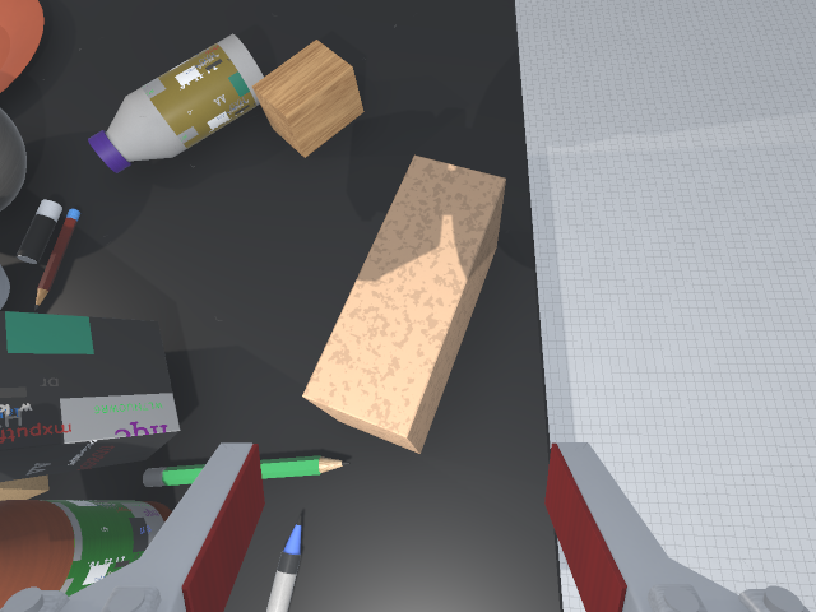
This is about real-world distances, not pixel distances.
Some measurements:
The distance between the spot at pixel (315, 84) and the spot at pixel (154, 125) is 12.4 centimeters.
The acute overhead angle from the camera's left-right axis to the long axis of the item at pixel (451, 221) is 68 deg.
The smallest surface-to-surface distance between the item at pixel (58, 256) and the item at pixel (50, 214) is 0.8 centimeters.
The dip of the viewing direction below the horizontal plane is 67 deg.
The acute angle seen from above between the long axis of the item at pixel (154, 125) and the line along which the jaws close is 36 deg.
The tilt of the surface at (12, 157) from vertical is 12 deg.
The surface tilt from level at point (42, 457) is 90 deg.
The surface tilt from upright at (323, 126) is 0 deg.
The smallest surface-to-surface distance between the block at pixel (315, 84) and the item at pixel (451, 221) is 11.6 centimeters.
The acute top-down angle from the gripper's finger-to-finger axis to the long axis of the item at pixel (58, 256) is 84 deg.
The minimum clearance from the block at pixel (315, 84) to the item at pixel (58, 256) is 16.7 centimeters.
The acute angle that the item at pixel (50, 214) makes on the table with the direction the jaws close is 83 deg.
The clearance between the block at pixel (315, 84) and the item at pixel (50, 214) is 17.9 centimeters.
